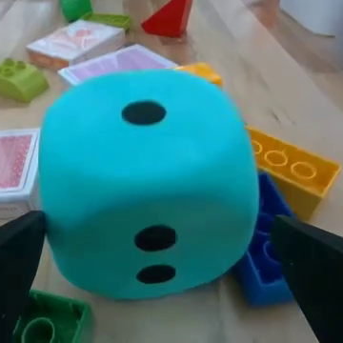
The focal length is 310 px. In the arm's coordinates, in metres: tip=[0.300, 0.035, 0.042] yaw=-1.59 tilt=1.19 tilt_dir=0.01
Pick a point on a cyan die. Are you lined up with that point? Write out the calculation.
Cyan die: at (144, 181)
Where the gripper would land if it went straight down: (160, 226)
Gap right in the picture ≈ -0.005 m
Gap up in the picture ≈ -0.001 m
Picture right, in the arm's axes = (cos(yaw), sin(yaw)) = (cos(-1.59), sin(-1.59)) = (-0.019, -1.000)
Picture up, in the arm's axes = (-sin(yaw), cos(yaw)) = (1.000, -0.019)
Move = gap right * picture right + gap up * picture up = -0.005 * (-0.019, -1.000) + (-0.001) * (1.000, -0.019) = (-0.001, 0.005) m
Target = tip + move = (0.300, 0.035) + (-0.001, 0.005) = (0.299, 0.040) m
Distance to move = sqrt((-0.001)^2 + 0.005^2) = 0.005 m
Lined up (within 0.02 m)? 0.005 < 0.02, so yes
